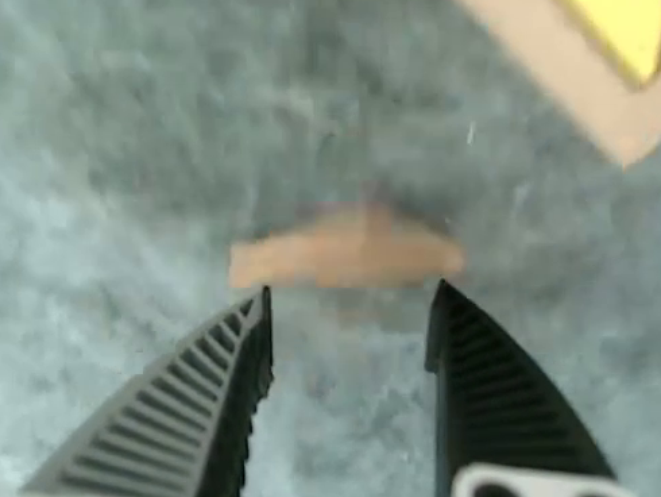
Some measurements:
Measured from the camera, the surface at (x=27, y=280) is 5.0in away.
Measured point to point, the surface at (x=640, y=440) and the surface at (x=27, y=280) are 5.6in apart.
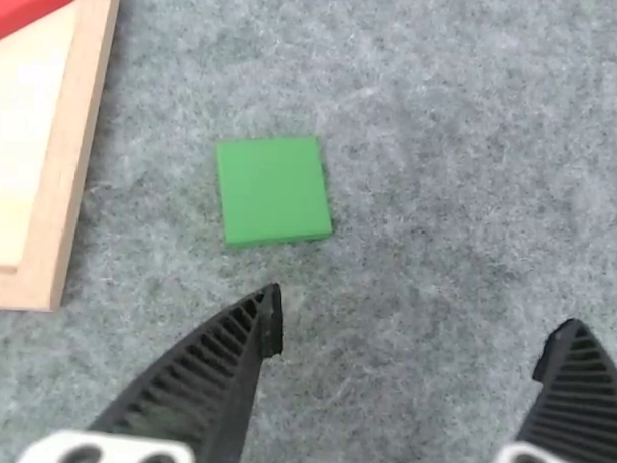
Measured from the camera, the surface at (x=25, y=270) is 5.4in away.
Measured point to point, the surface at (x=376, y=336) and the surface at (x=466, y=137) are 3.5in apart.
